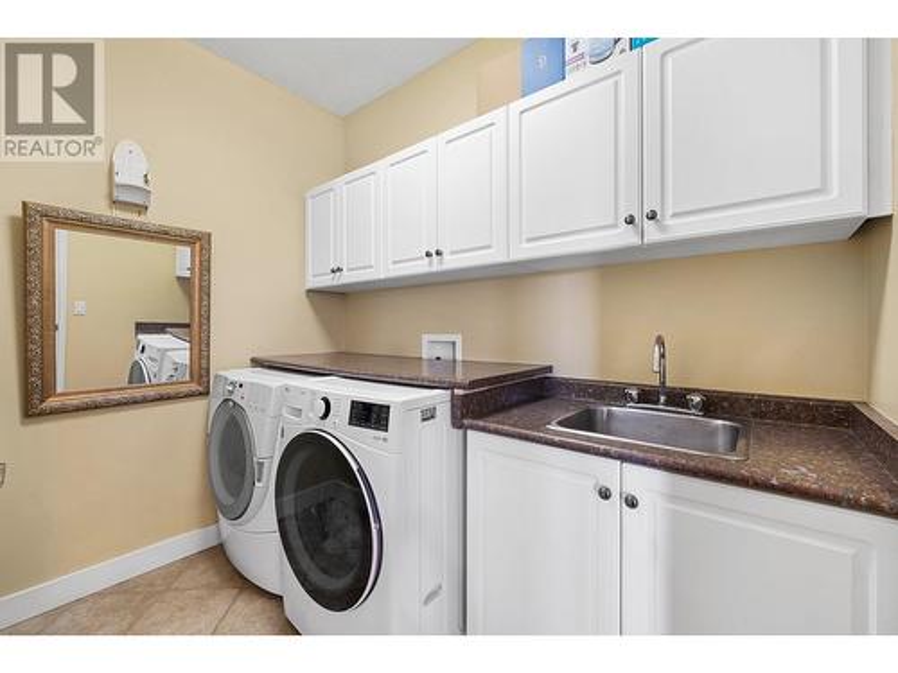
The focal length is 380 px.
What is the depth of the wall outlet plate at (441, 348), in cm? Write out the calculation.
Opposite edges: (420, 347), (461, 347)
Actual size ≈ 23.4 cm
Size in the image = 461 - 420 = 41 px
Distance from the camera = focal length · actual size / size in the image = 380 · 23.4 / 41 = 216.9 cm
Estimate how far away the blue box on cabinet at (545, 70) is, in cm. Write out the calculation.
Opposite edges: (531, 38), (531, 94)
Actual size ≈ 21.9 cm
Size in the image = 94 - 38 = 56 px
Distance from the camera = focal length · actual size / size in the image = 380 · 21.9 / 56 = 148.6 cm
